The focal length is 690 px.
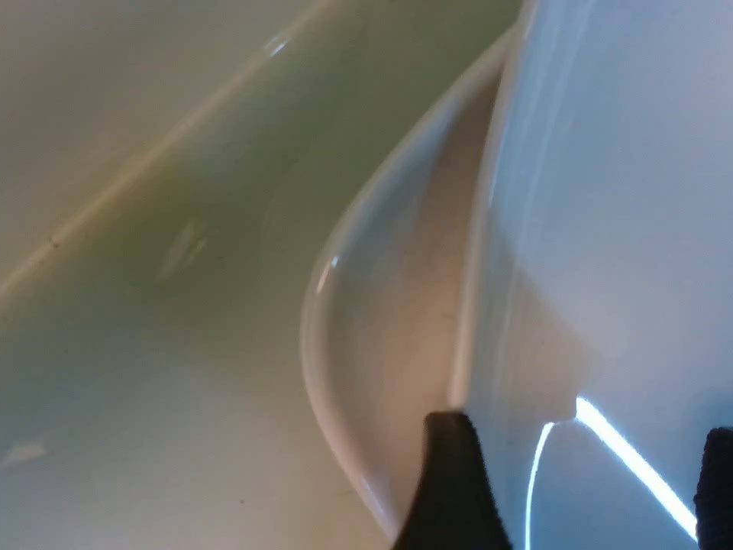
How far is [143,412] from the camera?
0.14 metres

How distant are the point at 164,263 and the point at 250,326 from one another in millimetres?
22

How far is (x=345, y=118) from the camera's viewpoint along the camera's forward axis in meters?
0.14

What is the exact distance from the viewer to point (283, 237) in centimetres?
14.2

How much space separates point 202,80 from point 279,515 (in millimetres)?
95

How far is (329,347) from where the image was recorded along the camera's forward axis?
5.78 inches

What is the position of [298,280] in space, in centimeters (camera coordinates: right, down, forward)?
(-1.4, 0.1, 14.5)

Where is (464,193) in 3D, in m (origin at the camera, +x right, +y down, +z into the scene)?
(0.020, -0.017, 0.144)

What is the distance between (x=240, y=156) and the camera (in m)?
0.14

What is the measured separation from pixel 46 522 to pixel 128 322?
4.7 cm

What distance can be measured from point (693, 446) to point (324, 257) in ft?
0.31

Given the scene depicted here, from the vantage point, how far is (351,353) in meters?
0.15

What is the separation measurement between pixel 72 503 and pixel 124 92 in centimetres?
8.5

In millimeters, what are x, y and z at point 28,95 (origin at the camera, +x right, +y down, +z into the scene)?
(-62, -33, 124)

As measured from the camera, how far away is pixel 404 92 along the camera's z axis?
0.466ft

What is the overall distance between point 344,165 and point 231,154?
0.02m

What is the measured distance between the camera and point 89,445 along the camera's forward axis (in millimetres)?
141

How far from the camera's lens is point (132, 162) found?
0.13 m
